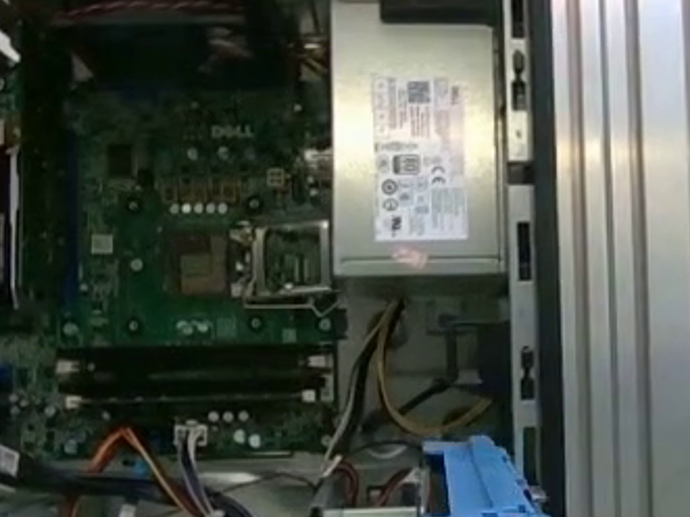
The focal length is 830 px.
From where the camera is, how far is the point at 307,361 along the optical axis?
20.09 inches

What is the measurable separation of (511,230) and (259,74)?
184mm

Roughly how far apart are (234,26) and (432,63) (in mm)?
96

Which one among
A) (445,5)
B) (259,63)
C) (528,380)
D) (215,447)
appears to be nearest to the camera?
(528,380)

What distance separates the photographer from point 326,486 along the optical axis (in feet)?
1.576

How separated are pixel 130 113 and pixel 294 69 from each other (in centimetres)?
12.1

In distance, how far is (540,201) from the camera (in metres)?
0.368

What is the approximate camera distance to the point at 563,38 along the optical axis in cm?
55.4

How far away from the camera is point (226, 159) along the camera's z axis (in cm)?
53.6

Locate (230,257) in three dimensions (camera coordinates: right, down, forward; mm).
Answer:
(-70, 0, 529)

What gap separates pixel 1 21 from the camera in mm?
480

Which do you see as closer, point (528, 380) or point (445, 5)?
point (528, 380)

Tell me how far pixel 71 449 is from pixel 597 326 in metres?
0.339

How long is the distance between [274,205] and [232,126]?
57 millimetres

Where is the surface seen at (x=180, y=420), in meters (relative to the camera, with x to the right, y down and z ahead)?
(-0.099, 0.098, 0.507)

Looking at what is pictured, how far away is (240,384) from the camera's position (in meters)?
0.510

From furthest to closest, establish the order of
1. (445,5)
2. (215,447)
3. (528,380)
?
1. (215,447)
2. (445,5)
3. (528,380)

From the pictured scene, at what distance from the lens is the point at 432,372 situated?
0.522 meters

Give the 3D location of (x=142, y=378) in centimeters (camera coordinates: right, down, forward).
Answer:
(-12.2, 7.4, 51.4)

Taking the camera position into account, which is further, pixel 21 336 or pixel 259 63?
pixel 21 336

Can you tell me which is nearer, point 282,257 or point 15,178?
point 15,178

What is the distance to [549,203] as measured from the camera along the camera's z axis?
36.7 cm

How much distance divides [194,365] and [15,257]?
11.9 cm
